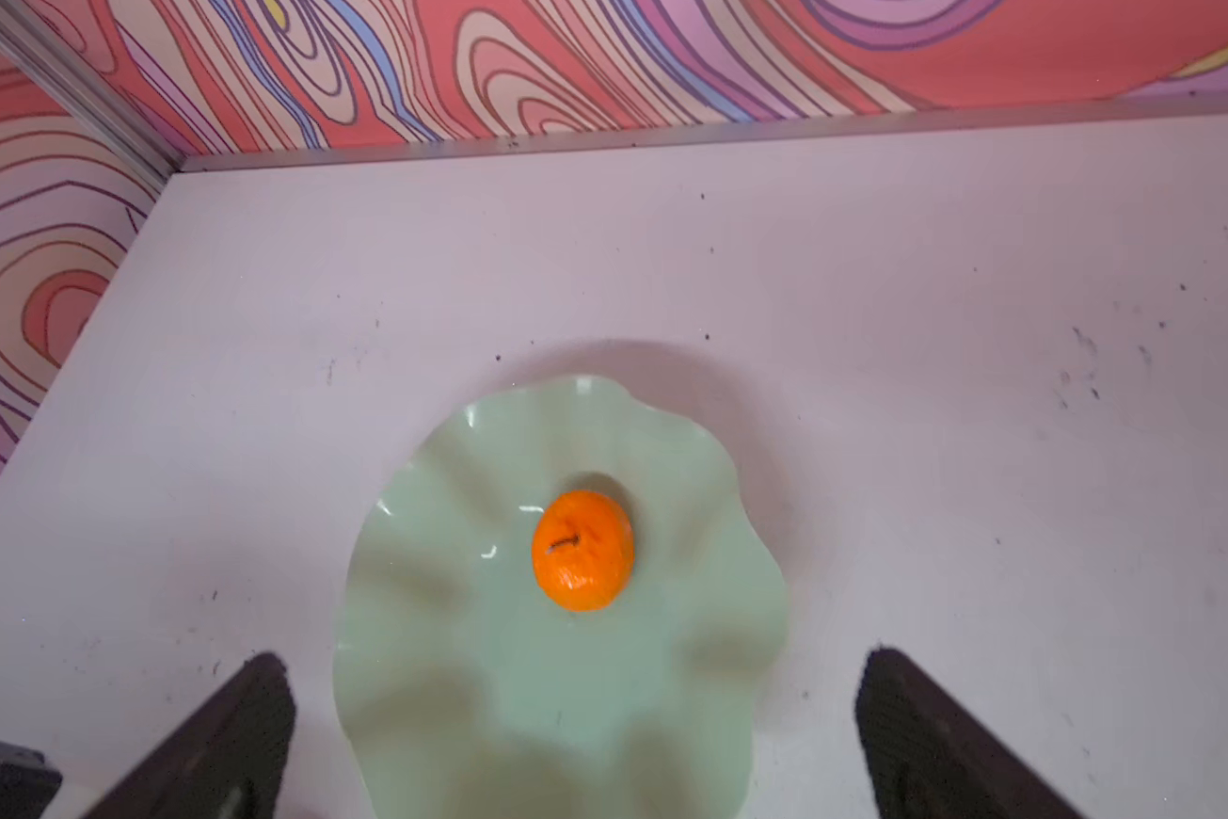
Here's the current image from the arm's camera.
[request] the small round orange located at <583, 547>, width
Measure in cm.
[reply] 5.5 cm wide.
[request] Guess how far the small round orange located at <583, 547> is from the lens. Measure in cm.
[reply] I'd say 33.6 cm.
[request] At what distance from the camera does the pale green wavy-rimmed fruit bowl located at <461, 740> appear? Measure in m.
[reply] Looks like 0.334 m.
